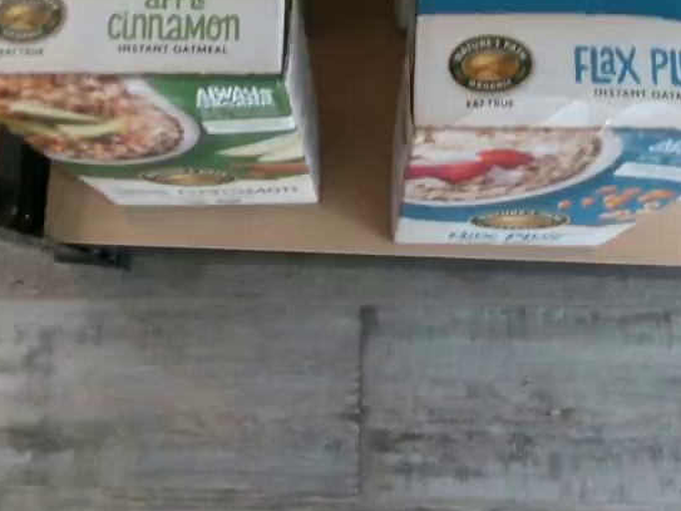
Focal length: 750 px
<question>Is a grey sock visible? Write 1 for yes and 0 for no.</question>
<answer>0</answer>
<question>What is the distance between the camera and the spot at pixel column 277, row 258? Don't use digits.</question>
<answer>Fifty-five centimetres.</answer>
<question>How much further from the camera does the bottom shelf at column 348, row 212 appear to be than the spot at pixel column 60, row 32? Don't use digits.</question>
<answer>Nineteen centimetres.</answer>
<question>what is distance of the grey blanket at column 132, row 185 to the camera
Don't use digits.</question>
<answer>Grey blanket not visible.</answer>
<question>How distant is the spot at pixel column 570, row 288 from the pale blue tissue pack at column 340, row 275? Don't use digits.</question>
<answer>Not in view.</answer>
